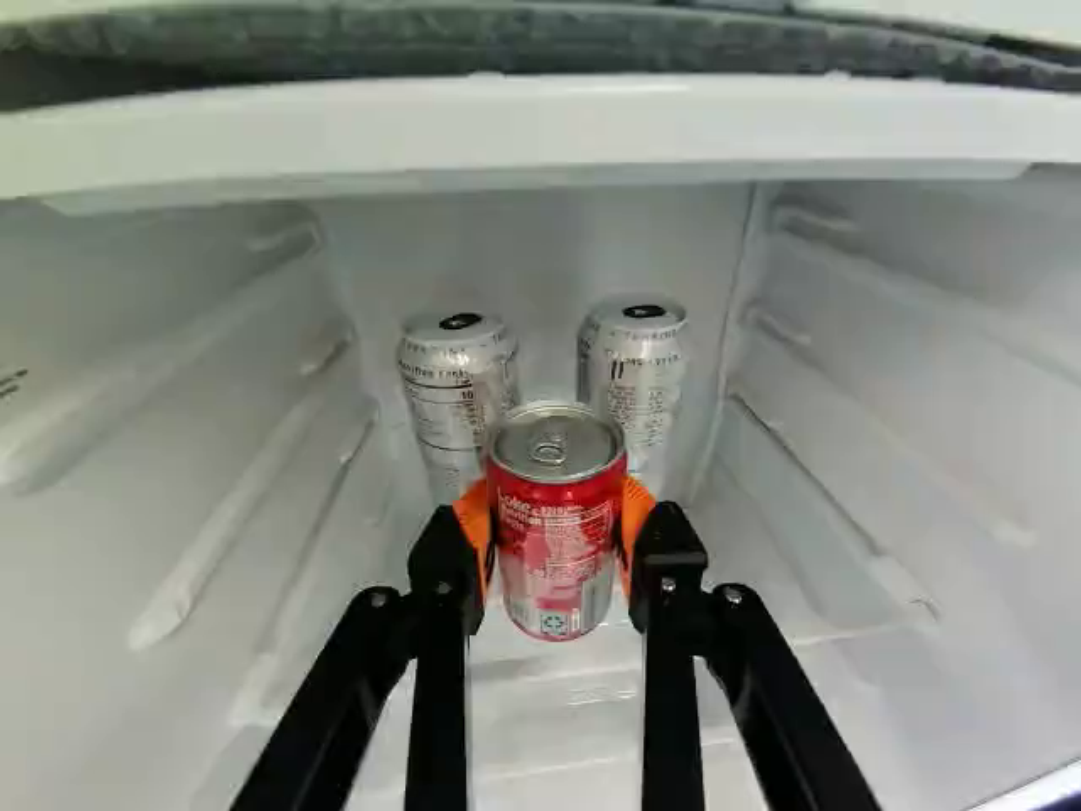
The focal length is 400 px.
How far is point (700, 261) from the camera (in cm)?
36.7
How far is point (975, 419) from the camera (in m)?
0.20
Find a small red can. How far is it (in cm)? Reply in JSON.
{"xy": [558, 457], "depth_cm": 15.3}
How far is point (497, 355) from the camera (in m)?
0.21
